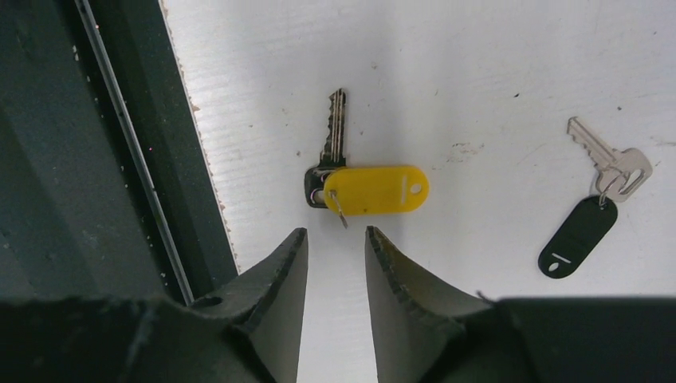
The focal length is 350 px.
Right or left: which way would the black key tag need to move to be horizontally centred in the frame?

left

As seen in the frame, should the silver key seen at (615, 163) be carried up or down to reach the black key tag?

down

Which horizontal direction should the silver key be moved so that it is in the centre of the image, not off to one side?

left

